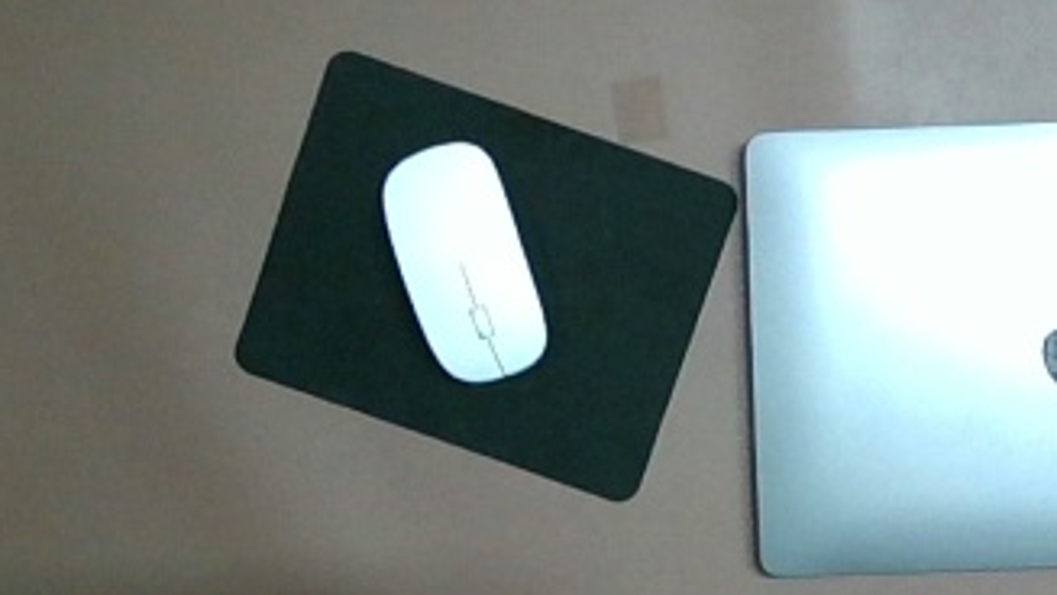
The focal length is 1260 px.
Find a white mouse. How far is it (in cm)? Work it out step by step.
Pixel: (463, 266)
Endpoints: (425, 149), (500, 376)
Apparent span = sqrt((500 - 425)^2 + (376 - 149)^2) = 239 px
True span: about 11.1 cm
Depth = focal length * true span / apparent span = 1260 * 11.1 / 239 = 58.5 cm
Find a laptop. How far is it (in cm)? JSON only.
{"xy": [1052, 341], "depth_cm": 59.5}
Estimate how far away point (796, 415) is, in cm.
60.1
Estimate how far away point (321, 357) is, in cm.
61.0
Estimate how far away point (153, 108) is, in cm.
60.1
